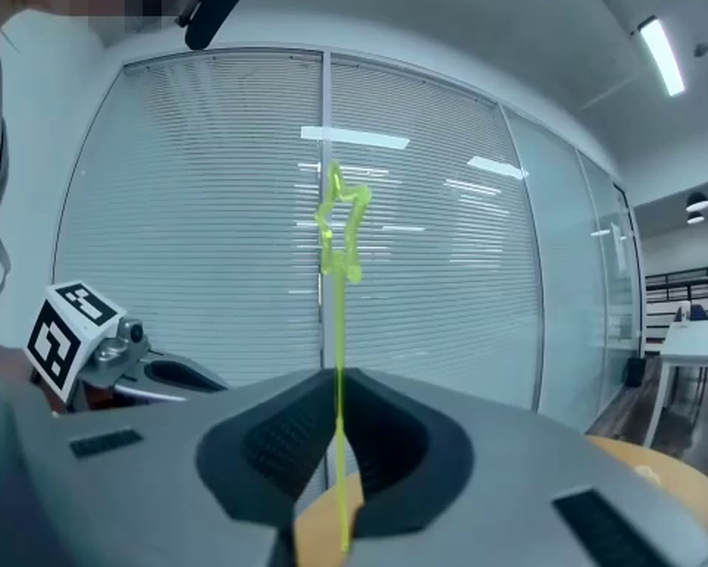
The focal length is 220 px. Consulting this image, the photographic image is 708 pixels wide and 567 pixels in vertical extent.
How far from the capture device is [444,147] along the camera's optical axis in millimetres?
862

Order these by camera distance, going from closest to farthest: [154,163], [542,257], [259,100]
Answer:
[154,163], [259,100], [542,257]

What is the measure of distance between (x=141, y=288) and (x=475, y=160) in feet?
4.79

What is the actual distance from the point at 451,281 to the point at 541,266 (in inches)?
24.73

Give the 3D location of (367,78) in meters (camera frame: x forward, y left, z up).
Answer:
(0.780, -0.084, 0.939)

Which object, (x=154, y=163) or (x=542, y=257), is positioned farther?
(x=542, y=257)

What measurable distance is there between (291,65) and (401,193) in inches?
30.02

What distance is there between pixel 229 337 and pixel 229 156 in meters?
0.61

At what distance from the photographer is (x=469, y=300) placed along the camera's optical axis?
86.0cm

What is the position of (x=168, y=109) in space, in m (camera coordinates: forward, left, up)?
(0.543, 0.730, 0.675)

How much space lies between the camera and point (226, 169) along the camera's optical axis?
61.7cm

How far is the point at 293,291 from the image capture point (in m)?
0.68

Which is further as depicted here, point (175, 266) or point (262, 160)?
point (262, 160)

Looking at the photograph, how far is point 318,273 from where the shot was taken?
2.286ft

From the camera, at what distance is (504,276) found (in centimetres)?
92.2

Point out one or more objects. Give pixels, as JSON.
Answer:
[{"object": "thin yellow-green star stick", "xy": [340, 326]}]

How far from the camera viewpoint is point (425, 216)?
81.6cm

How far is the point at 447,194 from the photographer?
85.0 cm
